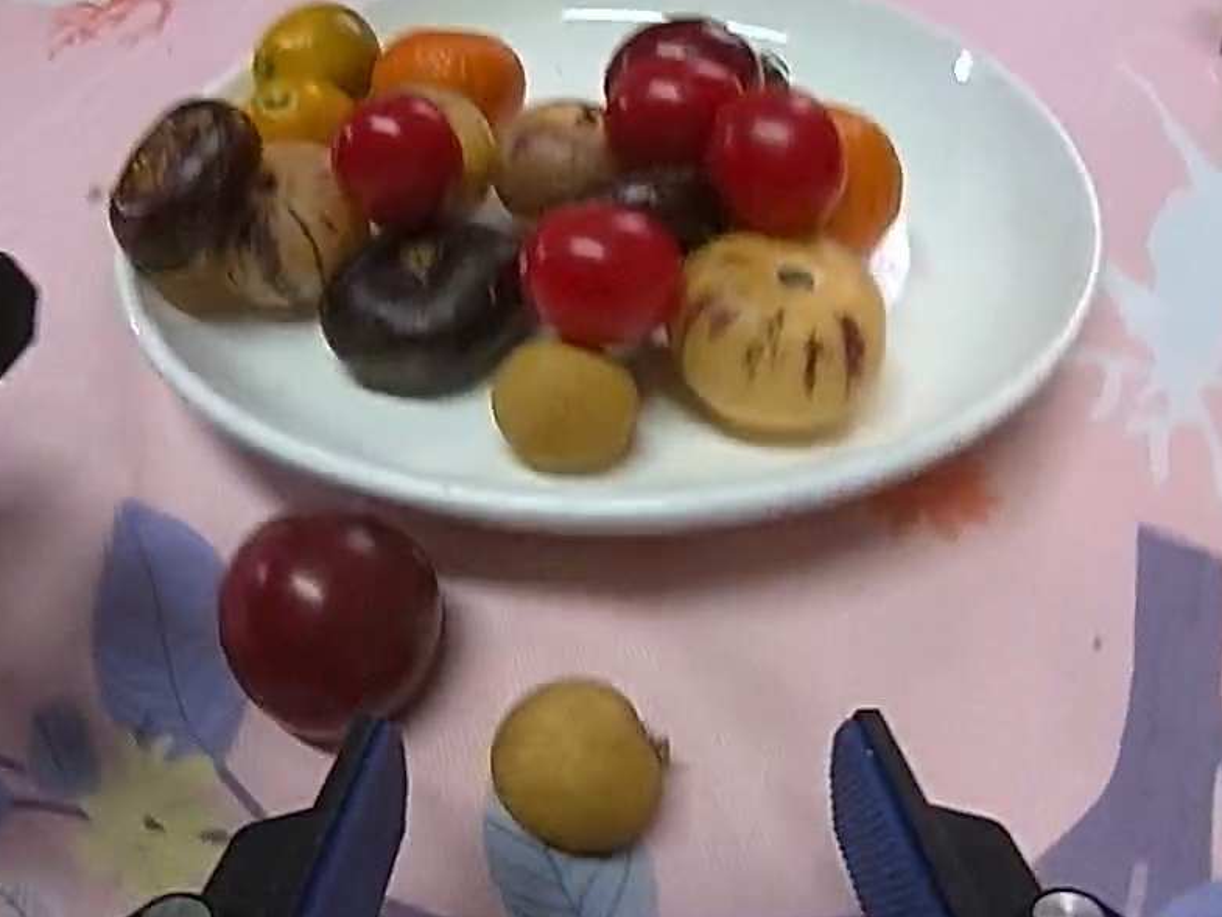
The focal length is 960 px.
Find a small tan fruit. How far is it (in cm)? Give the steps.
Position in the image: (572, 757)
Endpoints: (516, 705), (643, 832)
Size in pixels = sqrt((643 - 516)**2 + (832 - 705)**2) = 180 px
True size ~ 2.9 cm
Depth = focal length * true size / size in pixels = 960 * 2.9 / 180 = 15.5 cm
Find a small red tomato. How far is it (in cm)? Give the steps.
Position in the image: (598, 265)
Endpoints: (523, 275), (682, 275)
Size in pixels = 682 - 523 = 159 px
True size ~ 3.0 cm
Depth = focal length * true size / size in pixels = 960 * 3.0 / 159 = 18.1 cm
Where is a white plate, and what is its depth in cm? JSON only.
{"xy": [987, 265], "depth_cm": 22.9}
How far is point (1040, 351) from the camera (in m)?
0.180
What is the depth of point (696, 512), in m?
0.155
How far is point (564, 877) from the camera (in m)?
0.152
